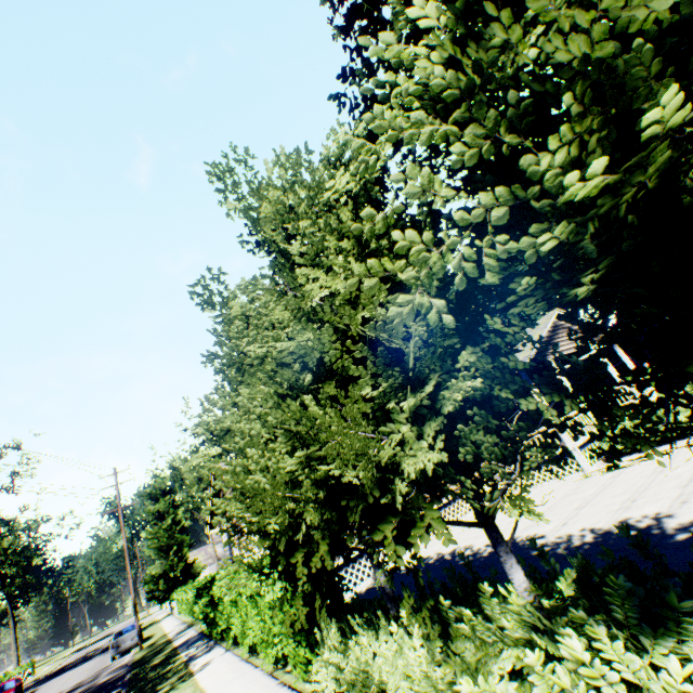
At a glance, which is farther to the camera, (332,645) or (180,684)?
(180,684)

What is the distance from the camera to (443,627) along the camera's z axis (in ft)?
12.2

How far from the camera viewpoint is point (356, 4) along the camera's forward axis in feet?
10.6

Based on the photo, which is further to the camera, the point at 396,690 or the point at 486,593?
the point at 396,690

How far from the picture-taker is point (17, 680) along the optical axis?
2747 cm

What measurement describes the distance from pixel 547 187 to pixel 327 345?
1.89 meters

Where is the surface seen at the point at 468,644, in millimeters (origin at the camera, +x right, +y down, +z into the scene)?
(1208, 2958, 3436)

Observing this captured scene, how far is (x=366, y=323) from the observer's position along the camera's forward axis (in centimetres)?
364

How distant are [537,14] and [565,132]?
3.10 ft

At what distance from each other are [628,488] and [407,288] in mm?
9823

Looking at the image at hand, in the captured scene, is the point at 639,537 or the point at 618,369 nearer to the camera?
the point at 639,537

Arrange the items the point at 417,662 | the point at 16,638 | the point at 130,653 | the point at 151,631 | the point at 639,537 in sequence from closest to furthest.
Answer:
the point at 639,537, the point at 417,662, the point at 130,653, the point at 151,631, the point at 16,638

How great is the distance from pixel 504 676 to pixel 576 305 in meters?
3.27

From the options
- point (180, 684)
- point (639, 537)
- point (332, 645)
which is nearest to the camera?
point (639, 537)

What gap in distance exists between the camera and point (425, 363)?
2971mm

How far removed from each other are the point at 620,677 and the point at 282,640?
660cm

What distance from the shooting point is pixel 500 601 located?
3.47 metres

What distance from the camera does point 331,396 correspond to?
3.53 meters

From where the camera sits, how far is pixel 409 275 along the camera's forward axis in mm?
1504

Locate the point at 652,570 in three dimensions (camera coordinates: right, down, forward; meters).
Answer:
(2.48, 1.81, 2.81)

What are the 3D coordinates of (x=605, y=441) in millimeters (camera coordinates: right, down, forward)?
(10186, 3721, 13609)

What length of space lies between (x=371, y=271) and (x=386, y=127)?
2.06 feet

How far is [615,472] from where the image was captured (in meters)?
11.4
